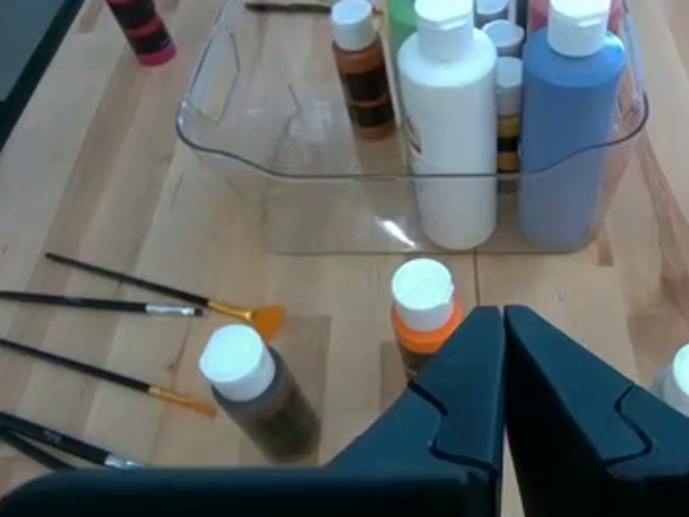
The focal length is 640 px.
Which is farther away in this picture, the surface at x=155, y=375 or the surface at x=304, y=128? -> The surface at x=304, y=128.
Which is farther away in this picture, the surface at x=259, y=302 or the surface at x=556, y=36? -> The surface at x=259, y=302.
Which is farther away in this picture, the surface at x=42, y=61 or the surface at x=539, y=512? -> The surface at x=42, y=61.
